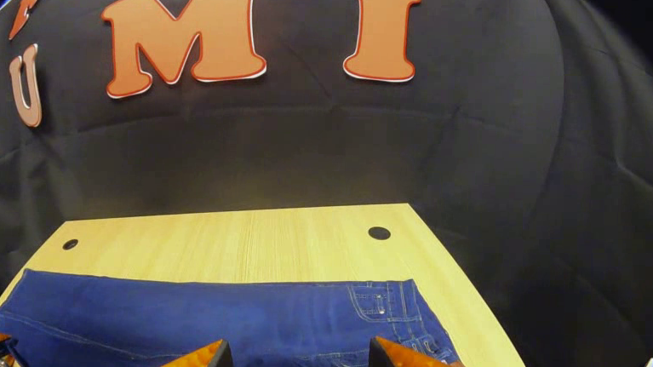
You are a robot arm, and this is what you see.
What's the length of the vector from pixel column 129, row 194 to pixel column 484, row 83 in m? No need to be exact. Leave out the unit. 0.96
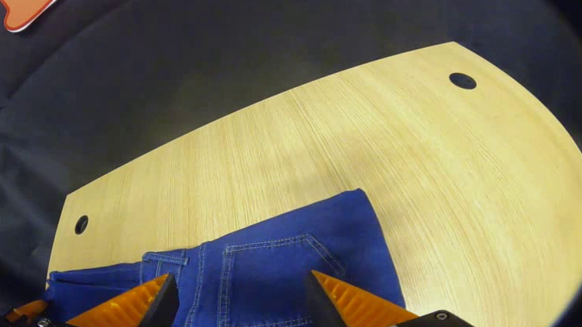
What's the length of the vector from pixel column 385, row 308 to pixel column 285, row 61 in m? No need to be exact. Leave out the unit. 0.40
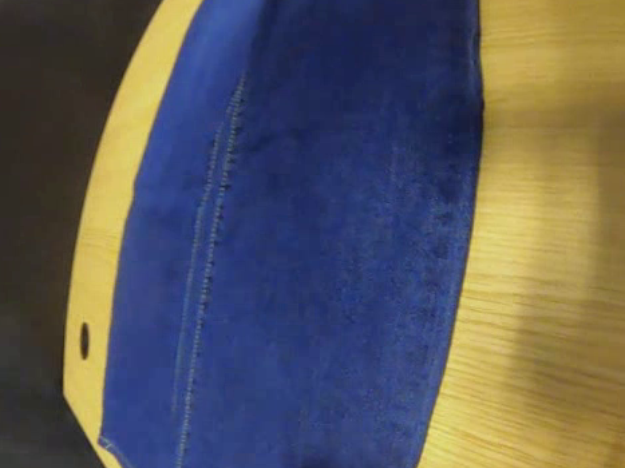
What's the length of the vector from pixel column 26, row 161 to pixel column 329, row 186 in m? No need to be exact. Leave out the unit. 0.51
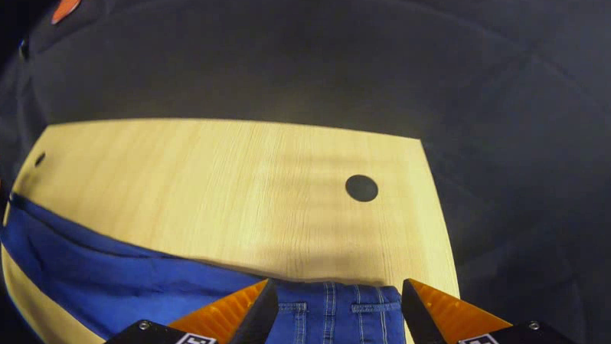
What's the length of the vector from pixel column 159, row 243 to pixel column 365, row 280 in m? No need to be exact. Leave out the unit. 0.29
